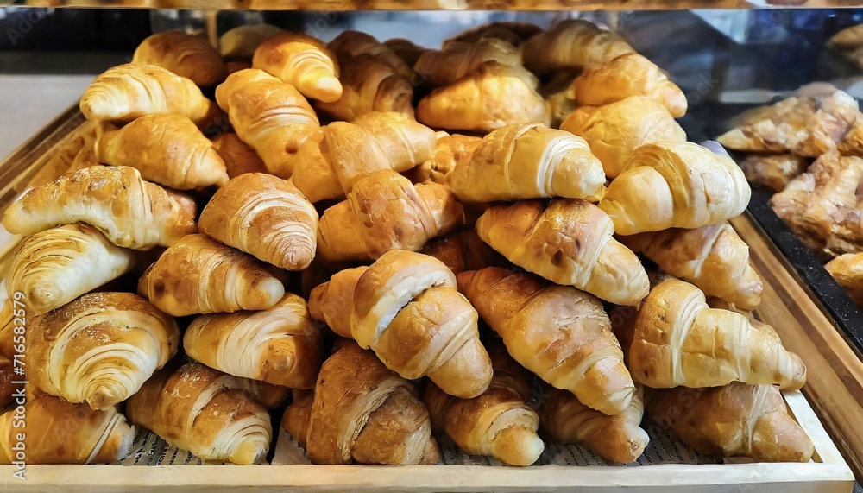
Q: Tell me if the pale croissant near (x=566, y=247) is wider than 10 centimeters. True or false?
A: False.
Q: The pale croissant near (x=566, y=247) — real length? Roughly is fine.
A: It comes to about 13 centimeters.
